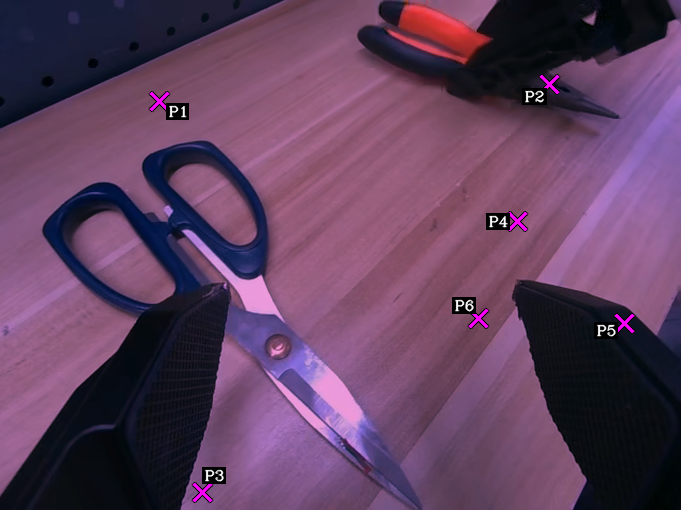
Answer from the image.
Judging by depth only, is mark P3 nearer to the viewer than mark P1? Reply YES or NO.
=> YES.
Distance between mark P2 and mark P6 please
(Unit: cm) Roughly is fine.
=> Close to 16 cm.
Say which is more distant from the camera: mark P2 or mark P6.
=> Mark P2 is more distant.
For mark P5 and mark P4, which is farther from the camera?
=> Mark P4 sits farther back.
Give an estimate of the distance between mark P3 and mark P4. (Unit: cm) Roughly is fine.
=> The distance is about 18 cm.
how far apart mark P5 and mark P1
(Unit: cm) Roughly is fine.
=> Around 23 cm.
